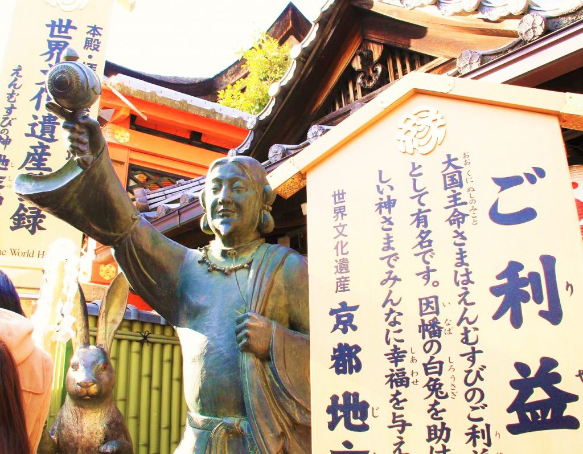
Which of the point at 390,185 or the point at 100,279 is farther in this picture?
the point at 100,279

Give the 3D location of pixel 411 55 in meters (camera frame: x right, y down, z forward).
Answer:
(1.18, -1.68, 5.76)

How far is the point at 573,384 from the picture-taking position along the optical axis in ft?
6.40

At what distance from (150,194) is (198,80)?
5991mm

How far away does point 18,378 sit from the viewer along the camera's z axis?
1.74 meters

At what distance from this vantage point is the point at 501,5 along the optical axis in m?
4.29

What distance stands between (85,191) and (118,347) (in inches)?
159

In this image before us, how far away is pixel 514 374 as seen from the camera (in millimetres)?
2025

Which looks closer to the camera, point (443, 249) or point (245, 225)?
point (443, 249)

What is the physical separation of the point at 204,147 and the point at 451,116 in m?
7.86

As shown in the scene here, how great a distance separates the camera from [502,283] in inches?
84.4

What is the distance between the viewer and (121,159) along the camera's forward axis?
29.8ft

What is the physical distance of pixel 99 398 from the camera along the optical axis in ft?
13.4

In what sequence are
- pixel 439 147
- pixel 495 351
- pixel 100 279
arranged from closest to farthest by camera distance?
pixel 495 351
pixel 439 147
pixel 100 279

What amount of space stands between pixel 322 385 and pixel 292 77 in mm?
4202

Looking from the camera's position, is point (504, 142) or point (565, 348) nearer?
point (565, 348)

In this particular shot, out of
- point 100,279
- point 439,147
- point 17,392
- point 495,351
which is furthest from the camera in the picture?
point 100,279

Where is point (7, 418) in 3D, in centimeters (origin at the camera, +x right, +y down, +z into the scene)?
(-81, 55, 169)

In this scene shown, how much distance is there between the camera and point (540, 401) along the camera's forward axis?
1.96 meters

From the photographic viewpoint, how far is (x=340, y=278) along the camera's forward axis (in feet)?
8.05

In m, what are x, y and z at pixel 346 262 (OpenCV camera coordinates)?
(0.23, 0.15, 2.47)

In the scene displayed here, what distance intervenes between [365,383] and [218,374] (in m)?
0.63

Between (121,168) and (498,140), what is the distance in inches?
296
